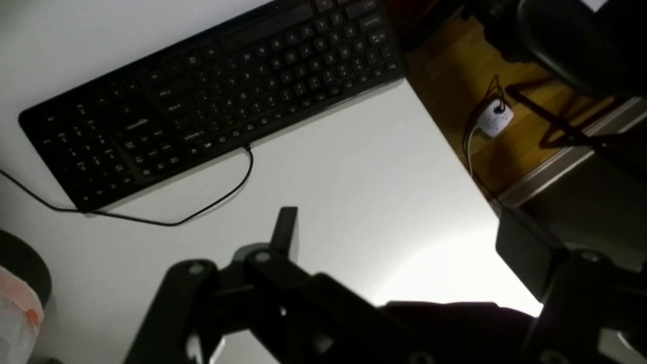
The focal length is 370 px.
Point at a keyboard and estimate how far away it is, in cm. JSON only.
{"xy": [299, 54], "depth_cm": 42.3}
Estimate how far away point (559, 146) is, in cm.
119.4
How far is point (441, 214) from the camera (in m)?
0.54
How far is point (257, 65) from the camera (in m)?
0.42
